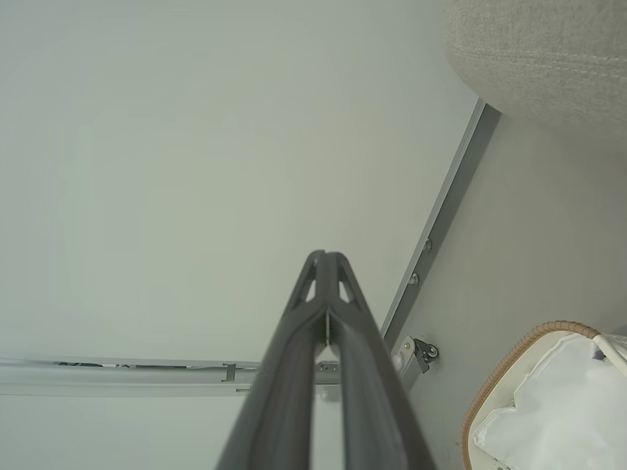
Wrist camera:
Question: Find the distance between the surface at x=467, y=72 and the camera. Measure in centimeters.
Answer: In camera coordinates, the surface at x=467, y=72 has a depth of 29.7 cm.

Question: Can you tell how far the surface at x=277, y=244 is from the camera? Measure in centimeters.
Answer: The distance between the lens and the surface at x=277, y=244 is 71.5 cm.

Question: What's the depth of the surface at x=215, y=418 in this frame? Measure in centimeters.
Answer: The estimated depth of the surface at x=215, y=418 from the camera is 71.4 cm.

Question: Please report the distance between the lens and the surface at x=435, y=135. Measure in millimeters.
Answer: The estimated depth of the surface at x=435, y=135 from the camera is 636 mm.

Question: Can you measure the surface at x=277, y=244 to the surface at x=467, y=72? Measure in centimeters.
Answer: As the crow flies, the surface at x=277, y=244 to the surface at x=467, y=72 is 50.7 cm.

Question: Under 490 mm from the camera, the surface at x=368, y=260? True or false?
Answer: false

